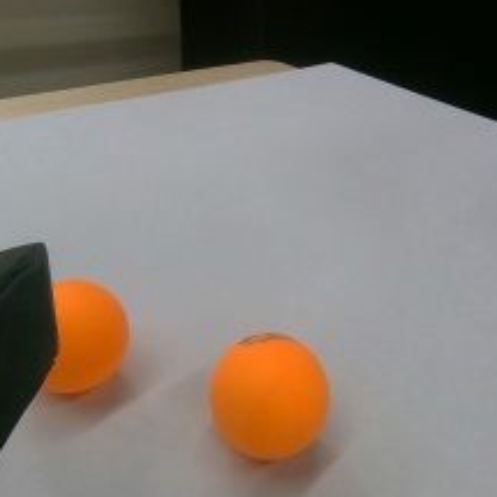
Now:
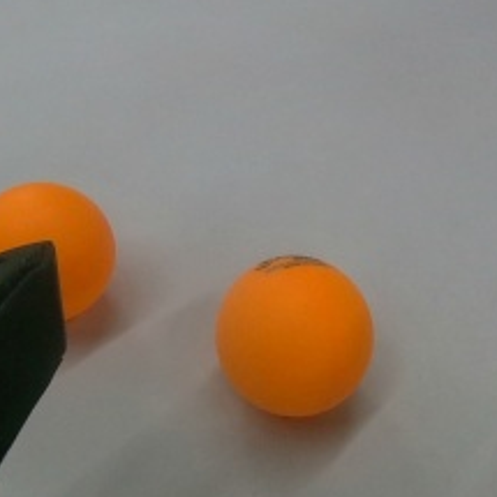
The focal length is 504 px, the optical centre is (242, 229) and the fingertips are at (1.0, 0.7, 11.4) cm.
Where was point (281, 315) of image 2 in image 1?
[259, 376]
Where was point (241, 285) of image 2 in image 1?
[228, 356]
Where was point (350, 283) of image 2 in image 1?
[311, 353]
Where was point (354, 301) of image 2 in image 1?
[314, 367]
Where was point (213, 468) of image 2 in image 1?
out of view
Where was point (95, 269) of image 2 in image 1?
[112, 349]
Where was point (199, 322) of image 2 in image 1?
[195, 390]
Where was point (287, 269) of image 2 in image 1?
[263, 342]
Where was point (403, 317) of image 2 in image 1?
[358, 385]
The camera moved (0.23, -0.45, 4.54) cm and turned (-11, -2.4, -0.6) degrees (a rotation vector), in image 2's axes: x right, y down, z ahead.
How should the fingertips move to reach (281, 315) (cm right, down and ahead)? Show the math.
In image 1: (259, 376)
Lens distortion: small
Without the rotation = (259, 376) rotated by (11, 2.4, 0.6) degrees = (278, 276)
Parallax in y = 276 - 315 = -39 px
Pixels from centre = 276 - 229 = 47 px
Depth = (focal length · move down - pixels from centre · move ahead) / parallax = (504 · (-0.45) - 47 · 4.54) / (-39) = (-226.8 - 213.38) / (-39) = -440.18 / (-39) = 11.3 cm
Right of the camera = (x - centre x) · depth / focal length = (281 - 242) · 11.3 / 504 = 0.9 cm
Down from the camera = (y - centre y) · depth / focal length = (315 - 229) · 11.3 / 504 = 1.9 cm
From the fingertips = (right, down, depth) - fingertips = (0.9, 1.9, 11.3) - (1.0, 0.7, 11.4) = (-0.1, 1.2, -0.1) cm
Between the fingers? maybe
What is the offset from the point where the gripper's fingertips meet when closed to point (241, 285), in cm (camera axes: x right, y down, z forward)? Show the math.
In image 1: (228, 356)
Lens distortion: small
Without the rotation = (228, 356) rotated by (11, 2.4, 0.6) degrees = (248, 257)
Parallax in y = 257 - 285 = -28 px
Pixels from centre = 257 - 229 = 28 px
Depth = (focal length · move down - pixels from centre · move ahead) / parallax = (504 · (-0.45) - 28 · 4.54) / (-28) = (-226.8 - 127.12) / (-28) = -353.92 / (-28) = 12.6 cm
Right of the camera = (x - centre x) · depth / focal length = (241 - 242) · 12.6 / 504 = 0.0 cm
Down from the camera = (y - centre y) · depth / focal length = (285 - 229) · 12.6 / 504 = 1.4 cm
From the fingertips = (right, down, depth) - fingertips = (0.0, 1.4, 12.6) - (1.0, 0.7, 11.4) = (-1.0, 0.7, 1.2) cm
Between the fingers? maybe
